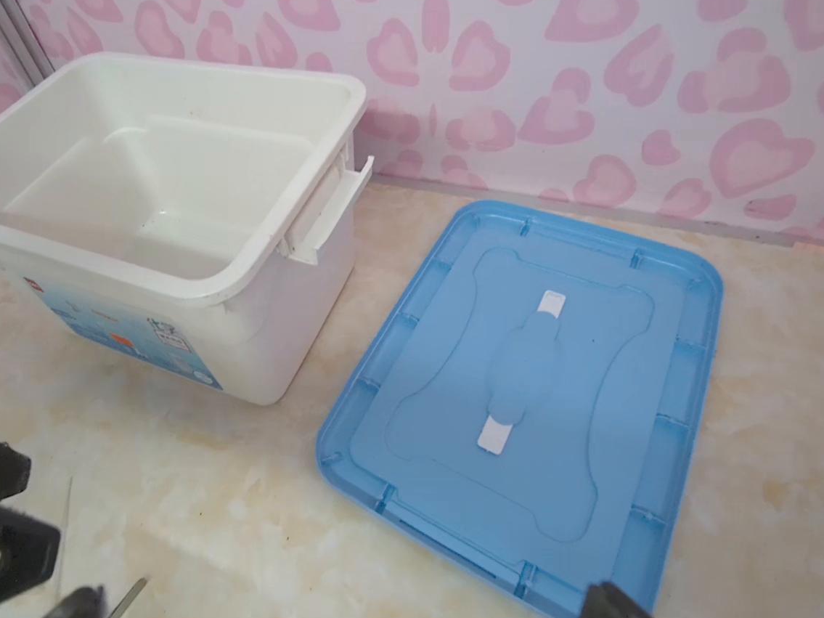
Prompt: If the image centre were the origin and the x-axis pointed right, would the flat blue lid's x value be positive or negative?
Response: positive

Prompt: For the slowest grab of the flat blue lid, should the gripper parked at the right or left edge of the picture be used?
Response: left

